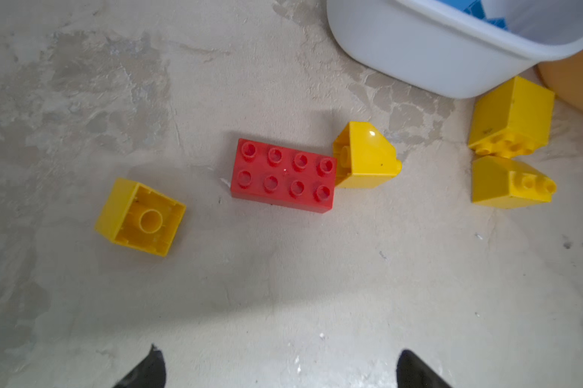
### If objects in the photo were listed from top to bottom, which of the red lego @ 278,175 or the square yellow brick @ 513,111 would come earlier?
A) the red lego B) the square yellow brick
B) the square yellow brick

### A point further along the ray from the square yellow brick @ 513,111 past the red lego @ 278,175 lies on which side of the red lego @ 278,175, right or left?
A) right B) left
B) left

### Starting at the square yellow brick @ 513,111 in the picture, which direction, left or right, leads horizontally to the red lego @ 278,175?
A) right B) left
B) left

